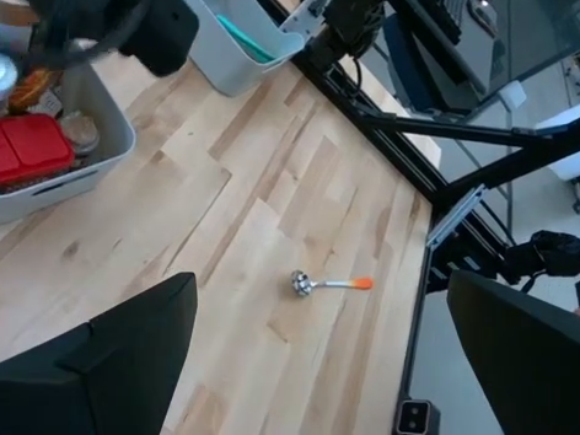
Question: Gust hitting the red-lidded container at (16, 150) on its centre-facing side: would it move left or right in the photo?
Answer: Left

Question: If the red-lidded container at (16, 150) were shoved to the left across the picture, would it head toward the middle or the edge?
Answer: The edge

